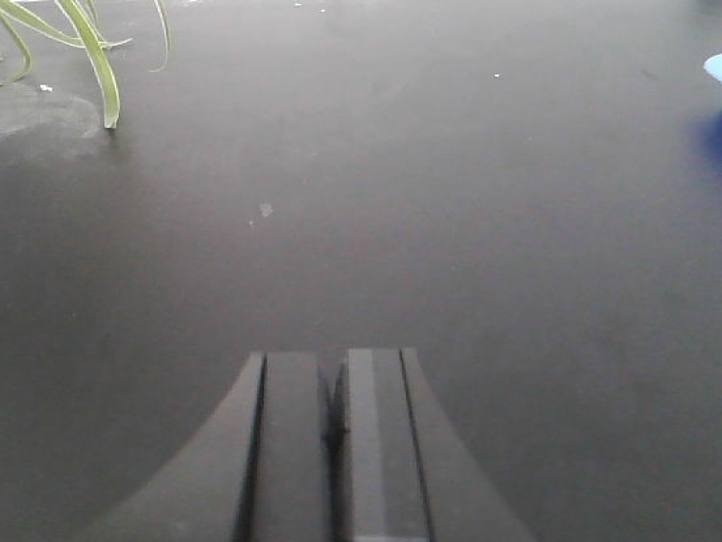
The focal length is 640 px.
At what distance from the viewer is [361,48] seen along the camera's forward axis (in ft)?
2.016

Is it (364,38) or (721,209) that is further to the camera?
(364,38)

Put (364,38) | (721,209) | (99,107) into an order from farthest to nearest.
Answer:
(364,38) → (99,107) → (721,209)

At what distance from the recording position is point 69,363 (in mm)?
304

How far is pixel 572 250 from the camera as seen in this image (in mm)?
368

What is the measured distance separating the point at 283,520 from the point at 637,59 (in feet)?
1.980

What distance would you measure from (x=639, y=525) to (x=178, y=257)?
257 millimetres

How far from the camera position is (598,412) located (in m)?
0.282

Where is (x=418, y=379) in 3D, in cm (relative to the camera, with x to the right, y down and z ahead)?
(0.9, 1.8, 10.7)

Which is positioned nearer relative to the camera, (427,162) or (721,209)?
(721,209)

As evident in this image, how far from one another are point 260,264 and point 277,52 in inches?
12.95

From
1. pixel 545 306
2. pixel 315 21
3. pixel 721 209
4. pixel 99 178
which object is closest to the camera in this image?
pixel 545 306

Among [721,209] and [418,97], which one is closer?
[721,209]

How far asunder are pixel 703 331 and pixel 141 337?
0.889 feet

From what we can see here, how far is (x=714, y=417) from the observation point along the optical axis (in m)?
0.280

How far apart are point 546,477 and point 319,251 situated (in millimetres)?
172

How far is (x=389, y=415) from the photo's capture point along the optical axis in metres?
0.098

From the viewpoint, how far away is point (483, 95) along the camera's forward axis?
0.526 meters

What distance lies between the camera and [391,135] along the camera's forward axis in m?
0.478

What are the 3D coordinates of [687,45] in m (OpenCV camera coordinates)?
(0.303, -0.211, 0.605)

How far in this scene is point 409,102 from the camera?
520 mm

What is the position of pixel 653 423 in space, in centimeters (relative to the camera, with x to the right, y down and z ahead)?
(12.0, 6.3, 27.7)

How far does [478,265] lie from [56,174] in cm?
29.5
